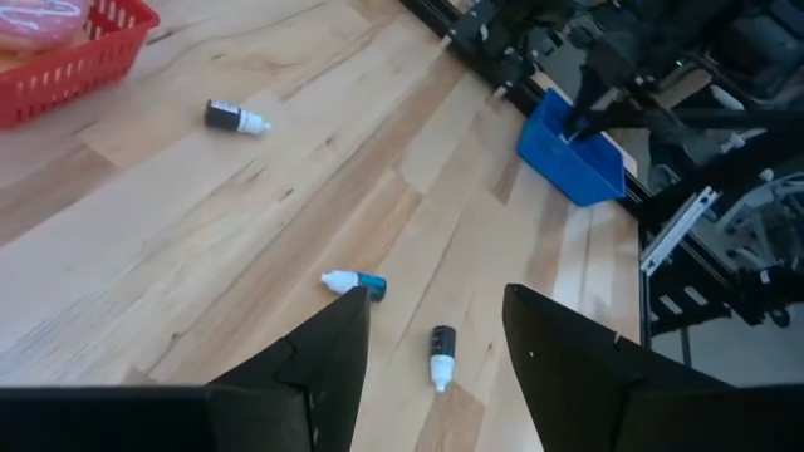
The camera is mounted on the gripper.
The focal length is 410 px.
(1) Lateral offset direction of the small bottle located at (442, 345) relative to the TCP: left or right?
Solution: right
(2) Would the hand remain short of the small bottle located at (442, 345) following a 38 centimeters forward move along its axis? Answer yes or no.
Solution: no
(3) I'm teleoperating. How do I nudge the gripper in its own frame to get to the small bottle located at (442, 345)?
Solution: right: 1.9 centimeters, down: 13.5 centimeters and forward: 16.7 centimeters
